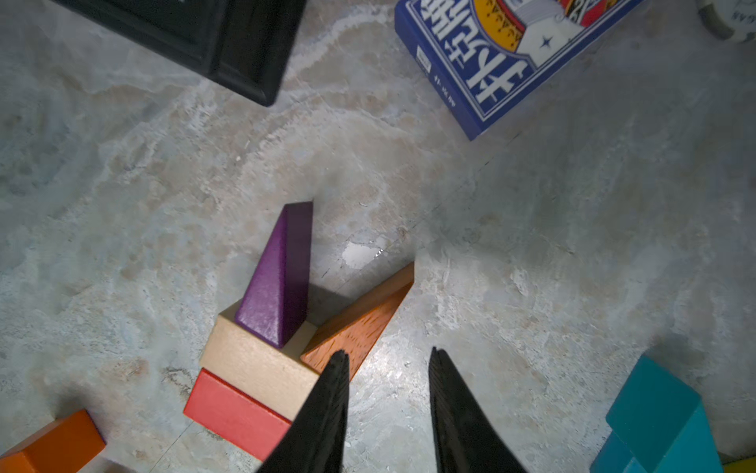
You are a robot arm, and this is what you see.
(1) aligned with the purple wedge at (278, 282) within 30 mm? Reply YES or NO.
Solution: NO
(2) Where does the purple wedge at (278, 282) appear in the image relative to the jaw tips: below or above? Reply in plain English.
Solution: In the image, the purple wedge at (278, 282) is above the jaw tips.
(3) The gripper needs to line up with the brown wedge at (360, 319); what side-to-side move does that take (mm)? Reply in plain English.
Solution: Compared with the fingertips, the brown wedge at (360, 319) sits off to the side by 12 mm left.
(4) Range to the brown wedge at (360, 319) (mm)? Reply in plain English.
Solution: Relative to the camera, the brown wedge at (360, 319) sits at a depth of 122 mm.
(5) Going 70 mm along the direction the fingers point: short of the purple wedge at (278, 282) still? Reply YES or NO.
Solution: NO
